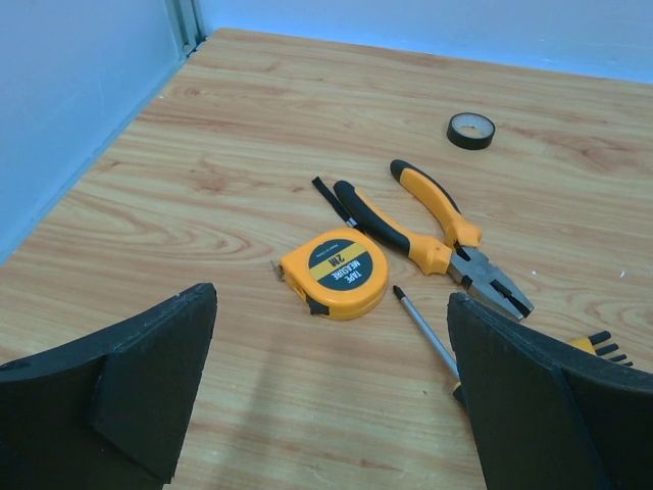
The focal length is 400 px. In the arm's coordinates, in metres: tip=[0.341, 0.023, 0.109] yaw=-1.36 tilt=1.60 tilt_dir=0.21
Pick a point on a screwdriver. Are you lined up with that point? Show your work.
Screwdriver: at (411, 310)
Spot straight below the gripper: (326, 396)
Offset right in the image ≈ 0.052 m
Offset up in the image ≈ 0.054 m
Image right, in the arm's axes = (cos(yaw), sin(yaw)) = (cos(-1.36), sin(-1.36)) = (0.209, -0.978)
Image up, in the arm's axes = (-sin(yaw), cos(yaw)) = (0.978, 0.209)
Move = offset right · image right + offset up · image up = 0.052 · (0.209, -0.978) + 0.054 · (0.978, 0.209) = (0.064, -0.040) m
Goal = tip + move = (0.341, 0.023) + (0.064, -0.040) = (0.405, -0.017) m
Distance to move = √(0.064² + (-0.040)²) = 0.075 m
Lined up (within 0.02 m)? 0.075 ≥ 0.02, so no
